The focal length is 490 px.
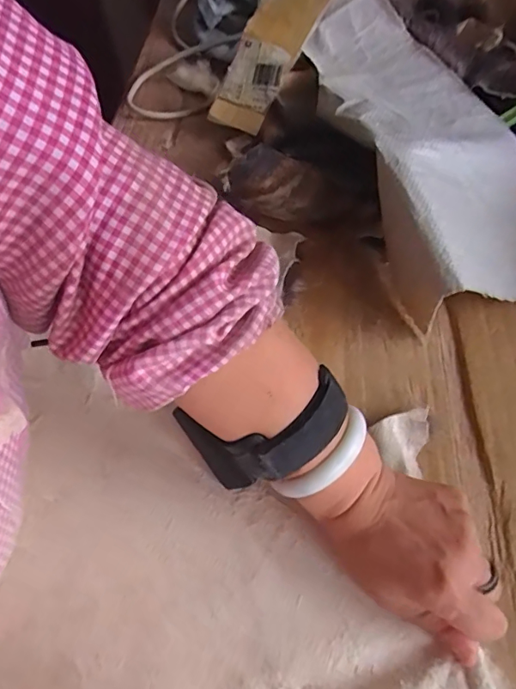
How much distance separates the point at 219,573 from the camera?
30.0cm

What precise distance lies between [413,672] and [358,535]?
3.23 inches

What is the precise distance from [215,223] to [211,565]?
0.211 m

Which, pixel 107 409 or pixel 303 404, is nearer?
pixel 303 404

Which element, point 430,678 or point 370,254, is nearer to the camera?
point 430,678

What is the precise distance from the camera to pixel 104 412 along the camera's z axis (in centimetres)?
36.7

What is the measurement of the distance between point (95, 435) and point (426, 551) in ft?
0.781

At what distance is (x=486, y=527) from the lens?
1.084 feet

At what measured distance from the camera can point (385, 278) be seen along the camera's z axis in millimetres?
461

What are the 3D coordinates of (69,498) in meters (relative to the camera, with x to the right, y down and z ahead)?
(-0.127, 0.105, 0.325)

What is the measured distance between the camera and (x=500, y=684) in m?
0.272

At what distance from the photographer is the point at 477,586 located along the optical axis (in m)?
0.269

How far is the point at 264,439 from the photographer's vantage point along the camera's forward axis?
0.259 meters

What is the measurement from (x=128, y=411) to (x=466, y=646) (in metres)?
0.269

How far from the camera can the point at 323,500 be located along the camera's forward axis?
0.946 feet

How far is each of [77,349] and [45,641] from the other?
0.597 feet

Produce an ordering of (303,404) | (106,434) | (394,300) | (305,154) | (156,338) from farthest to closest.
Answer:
(305,154), (394,300), (106,434), (303,404), (156,338)

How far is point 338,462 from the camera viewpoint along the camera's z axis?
0.890 ft

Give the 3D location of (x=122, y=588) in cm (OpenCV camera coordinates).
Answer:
(-8.4, 15.0, 29.2)

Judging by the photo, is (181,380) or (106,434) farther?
(106,434)

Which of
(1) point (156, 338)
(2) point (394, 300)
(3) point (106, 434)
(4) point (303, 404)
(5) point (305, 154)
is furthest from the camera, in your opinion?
(5) point (305, 154)

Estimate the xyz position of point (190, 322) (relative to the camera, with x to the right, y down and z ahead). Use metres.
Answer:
(-0.029, -0.009, 0.212)

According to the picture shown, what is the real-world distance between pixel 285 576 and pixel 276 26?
528 millimetres
